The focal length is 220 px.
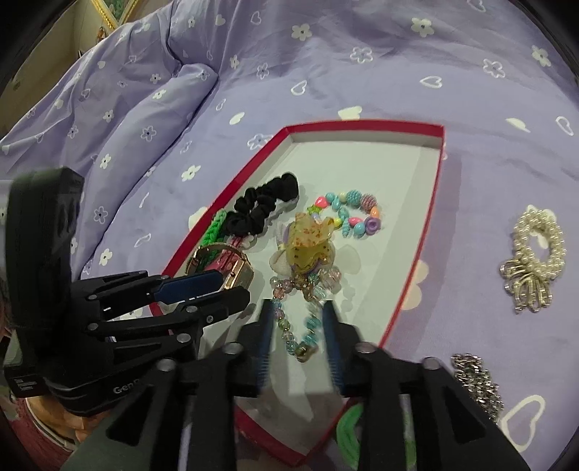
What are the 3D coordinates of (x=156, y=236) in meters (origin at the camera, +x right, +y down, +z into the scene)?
(-0.211, -0.018, 0.293)

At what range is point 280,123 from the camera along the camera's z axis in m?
0.322

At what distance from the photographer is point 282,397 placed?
0.120 metres

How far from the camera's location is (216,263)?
0.199m

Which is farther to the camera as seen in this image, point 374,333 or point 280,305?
point 280,305

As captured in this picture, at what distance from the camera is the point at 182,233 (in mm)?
267

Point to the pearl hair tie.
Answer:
(539, 239)

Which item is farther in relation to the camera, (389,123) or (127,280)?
(389,123)

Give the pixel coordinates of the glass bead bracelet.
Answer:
(289, 333)

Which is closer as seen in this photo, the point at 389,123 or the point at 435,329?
the point at 435,329

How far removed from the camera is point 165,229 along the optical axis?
0.294 metres

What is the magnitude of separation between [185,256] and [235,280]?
94 millimetres

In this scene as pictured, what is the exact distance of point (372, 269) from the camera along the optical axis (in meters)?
0.147

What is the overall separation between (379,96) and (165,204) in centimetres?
38.8

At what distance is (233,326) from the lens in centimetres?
16.8

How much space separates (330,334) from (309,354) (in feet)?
0.147

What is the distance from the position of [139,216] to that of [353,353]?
44.9 centimetres

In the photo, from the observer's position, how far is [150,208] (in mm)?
358

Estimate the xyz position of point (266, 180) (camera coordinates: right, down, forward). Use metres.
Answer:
(-0.033, -0.083, 0.263)
